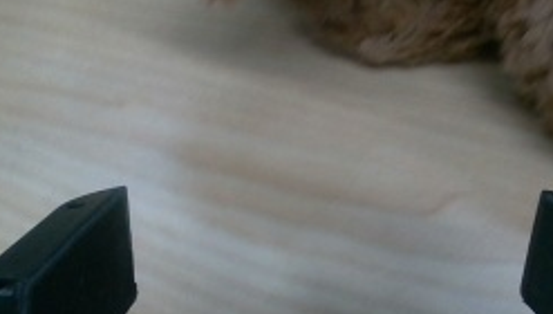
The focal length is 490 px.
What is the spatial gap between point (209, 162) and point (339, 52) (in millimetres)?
74

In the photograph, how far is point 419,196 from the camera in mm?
169

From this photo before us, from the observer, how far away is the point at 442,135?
18.3 centimetres

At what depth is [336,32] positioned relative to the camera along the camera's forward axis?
0.201 m

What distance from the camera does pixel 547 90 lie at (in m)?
0.157

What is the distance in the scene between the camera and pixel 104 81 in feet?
0.682

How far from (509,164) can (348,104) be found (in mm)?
63

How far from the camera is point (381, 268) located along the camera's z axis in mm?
156

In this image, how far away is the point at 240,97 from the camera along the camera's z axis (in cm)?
19.9

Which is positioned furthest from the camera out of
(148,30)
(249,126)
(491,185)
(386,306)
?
(148,30)

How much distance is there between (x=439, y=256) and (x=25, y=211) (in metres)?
0.146

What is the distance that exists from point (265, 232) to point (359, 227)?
32mm

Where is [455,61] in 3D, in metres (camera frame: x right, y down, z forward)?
(0.073, -0.039, 0.202)

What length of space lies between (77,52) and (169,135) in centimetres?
6.6

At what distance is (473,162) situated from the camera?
0.176 m

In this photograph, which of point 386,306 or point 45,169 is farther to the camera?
point 45,169

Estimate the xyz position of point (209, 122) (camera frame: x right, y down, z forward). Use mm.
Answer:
(-26, -13, 193)

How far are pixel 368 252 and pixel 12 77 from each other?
6.59 inches

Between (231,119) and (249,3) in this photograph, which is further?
(249,3)

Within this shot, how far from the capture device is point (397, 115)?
189 millimetres

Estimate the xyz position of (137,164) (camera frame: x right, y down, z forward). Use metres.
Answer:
(-0.052, 0.003, 0.184)

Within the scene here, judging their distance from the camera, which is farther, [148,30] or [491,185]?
[148,30]

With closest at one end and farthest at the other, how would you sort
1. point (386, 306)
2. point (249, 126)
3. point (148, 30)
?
point (386, 306)
point (249, 126)
point (148, 30)
